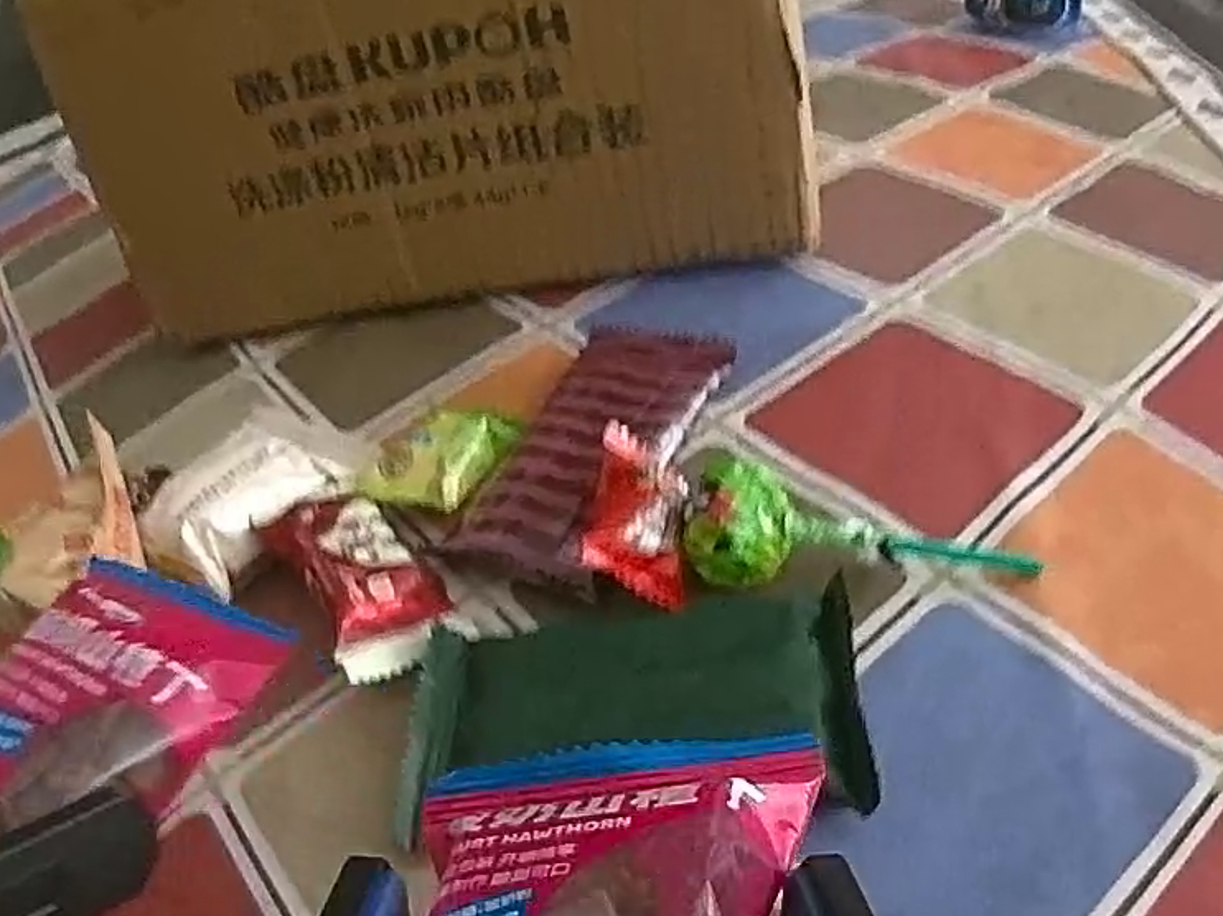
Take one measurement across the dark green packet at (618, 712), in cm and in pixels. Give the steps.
Physical span ~ 8.7 cm
Edge pixels: (409, 729), (858, 694)
Span in pixels = sqrt((858 - 409)**2 + (729 - 694)**2) = 450 px
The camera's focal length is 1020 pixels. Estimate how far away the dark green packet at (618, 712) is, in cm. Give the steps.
Distance = focal length * physical span / span in pixels = 1020 * 8.7 / 450 = 19.7 cm
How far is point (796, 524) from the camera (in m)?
0.208
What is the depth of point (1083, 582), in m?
0.200
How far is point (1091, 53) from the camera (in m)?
0.397
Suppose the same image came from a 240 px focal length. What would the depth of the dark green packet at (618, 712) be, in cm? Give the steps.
Distance = focal length * physical span / span in pixels = 240 * 8.7 / 450 = 4.6 cm
